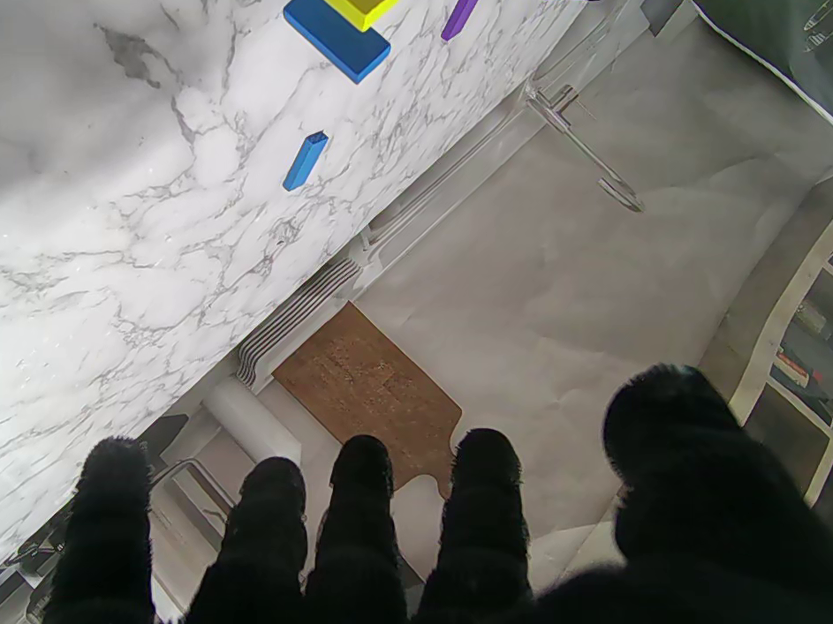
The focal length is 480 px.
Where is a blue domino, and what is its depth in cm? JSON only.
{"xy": [314, 141], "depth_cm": 31.6}
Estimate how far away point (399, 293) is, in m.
0.792
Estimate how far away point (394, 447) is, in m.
0.738
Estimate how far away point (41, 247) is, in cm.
19.2
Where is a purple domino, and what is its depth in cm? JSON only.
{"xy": [456, 22], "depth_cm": 34.5}
